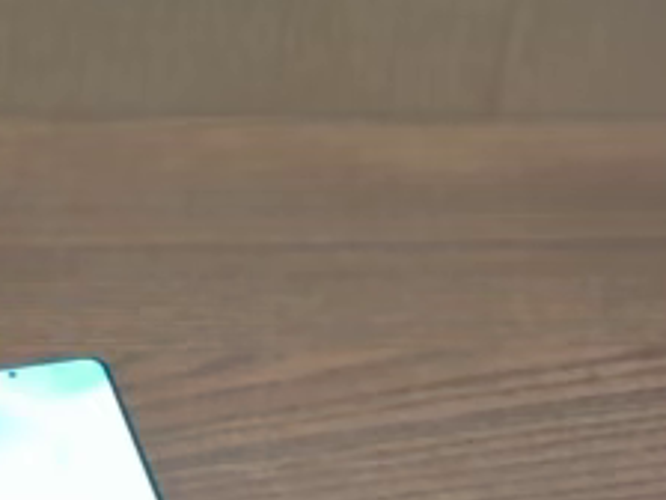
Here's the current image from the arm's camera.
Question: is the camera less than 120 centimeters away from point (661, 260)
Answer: yes

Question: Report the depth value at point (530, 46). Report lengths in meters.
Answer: 0.672 meters

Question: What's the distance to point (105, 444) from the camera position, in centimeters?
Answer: 33.6 centimeters

